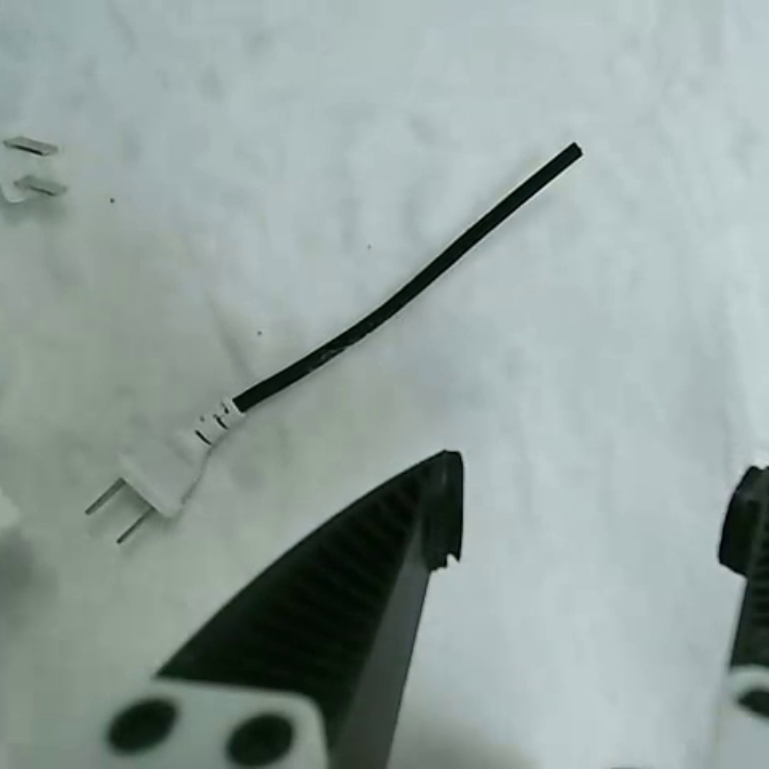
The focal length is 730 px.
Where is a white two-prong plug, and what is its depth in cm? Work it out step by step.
Pixel: (162, 468)
Endpoints: (136, 446), (195, 485)
Size in pixels = √((195 − 136)² + (485 − 446)²) = 71 px
Physical size ≈ 2.2 cm
Depth = focal length × physical size / size in pixels = 730 × 2.2 / 71 = 22.6 cm
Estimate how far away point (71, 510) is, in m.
0.229
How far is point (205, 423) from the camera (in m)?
0.222
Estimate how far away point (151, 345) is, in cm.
22.6
